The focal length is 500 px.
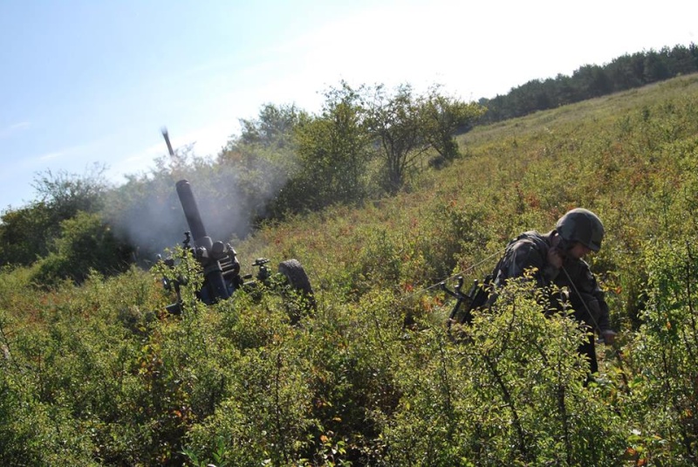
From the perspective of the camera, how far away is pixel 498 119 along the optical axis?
62625 mm

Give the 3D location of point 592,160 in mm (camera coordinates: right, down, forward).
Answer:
(5323, -1600, 10984)

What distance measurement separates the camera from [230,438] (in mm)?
2820

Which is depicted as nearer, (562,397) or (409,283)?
(562,397)

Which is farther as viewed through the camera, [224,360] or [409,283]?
[409,283]

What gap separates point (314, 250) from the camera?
11430mm

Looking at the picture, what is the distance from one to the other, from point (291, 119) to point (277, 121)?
1.39m

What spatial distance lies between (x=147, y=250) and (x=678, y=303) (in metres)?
20.9

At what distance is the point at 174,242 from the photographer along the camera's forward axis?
1975cm

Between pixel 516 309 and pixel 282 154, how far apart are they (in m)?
20.5

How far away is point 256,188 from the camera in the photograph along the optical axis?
69.5 feet

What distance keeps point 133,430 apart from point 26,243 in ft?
93.7

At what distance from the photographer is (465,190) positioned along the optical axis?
40.7ft

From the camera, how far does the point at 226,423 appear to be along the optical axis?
285 centimetres

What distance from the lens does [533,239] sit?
412 cm

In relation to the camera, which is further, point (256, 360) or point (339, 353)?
point (339, 353)

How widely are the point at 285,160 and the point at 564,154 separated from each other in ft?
39.9

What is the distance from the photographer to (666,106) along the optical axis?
709 inches

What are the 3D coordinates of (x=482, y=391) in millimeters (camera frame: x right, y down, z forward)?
(642, 762, 2428)

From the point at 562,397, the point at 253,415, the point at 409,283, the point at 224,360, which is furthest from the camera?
the point at 409,283

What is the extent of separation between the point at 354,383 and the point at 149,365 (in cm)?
216

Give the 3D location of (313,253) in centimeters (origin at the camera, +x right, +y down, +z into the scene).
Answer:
(-75, 43, 1070)

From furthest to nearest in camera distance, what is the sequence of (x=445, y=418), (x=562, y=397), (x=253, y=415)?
1. (x=253, y=415)
2. (x=445, y=418)
3. (x=562, y=397)
